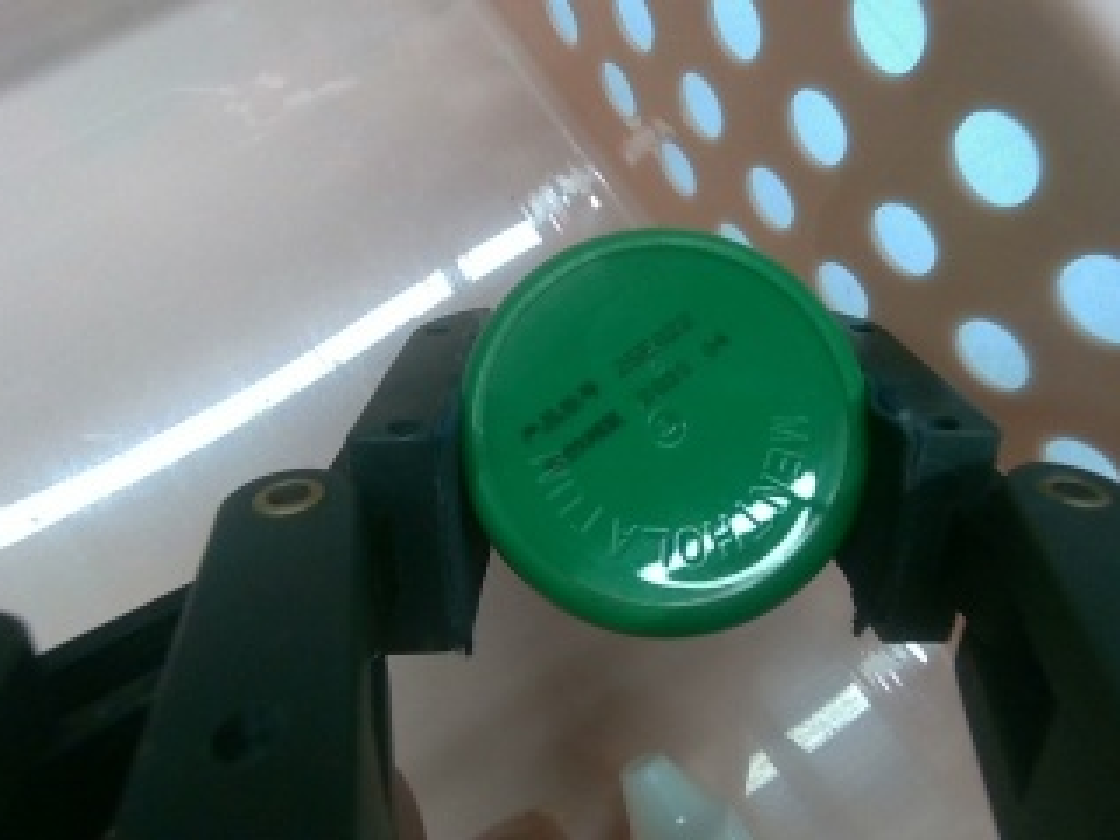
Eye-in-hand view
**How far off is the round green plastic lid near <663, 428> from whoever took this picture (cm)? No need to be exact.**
7 cm

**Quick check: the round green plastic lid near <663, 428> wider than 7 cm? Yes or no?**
no

